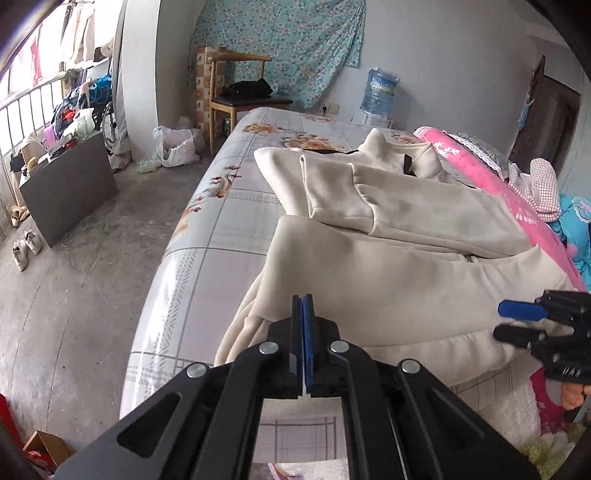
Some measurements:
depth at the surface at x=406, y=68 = 132 centimetres
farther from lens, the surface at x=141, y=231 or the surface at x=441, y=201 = the surface at x=141, y=231
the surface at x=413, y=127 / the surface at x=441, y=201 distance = 199 centimetres
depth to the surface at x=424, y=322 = 15 centimetres
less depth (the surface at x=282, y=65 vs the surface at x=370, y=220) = the surface at x=370, y=220
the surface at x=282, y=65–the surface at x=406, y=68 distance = 108 centimetres
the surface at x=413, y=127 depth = 172 centimetres
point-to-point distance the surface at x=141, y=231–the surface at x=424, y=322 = 104 centimetres
